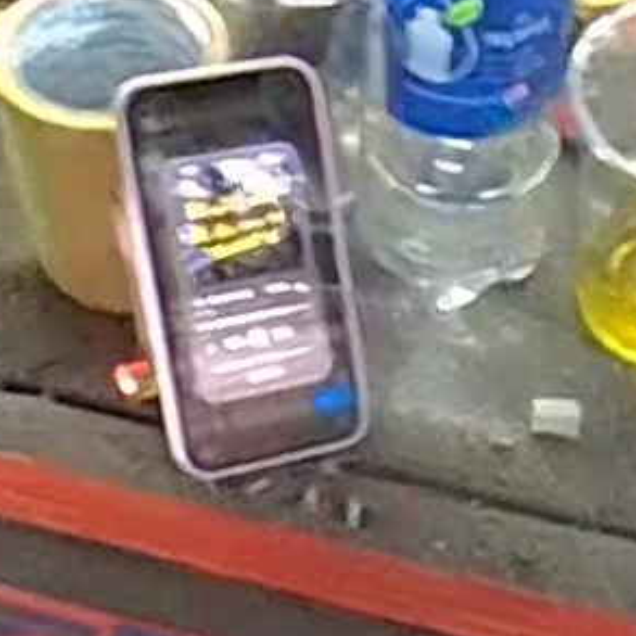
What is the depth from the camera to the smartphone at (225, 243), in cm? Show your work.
Edge pixels: (209, 66), (271, 471)
Actual span across the line of sight ~ 16.5 cm
Apparent span = sqrt((271 - 209)**2 + (471 - 66)**2) = 410 px
Focal length ~ 1450 px
Distance from the camera = focal length * actual span / apparent span = 1450 * 16.5 / 410 = 58.4 cm
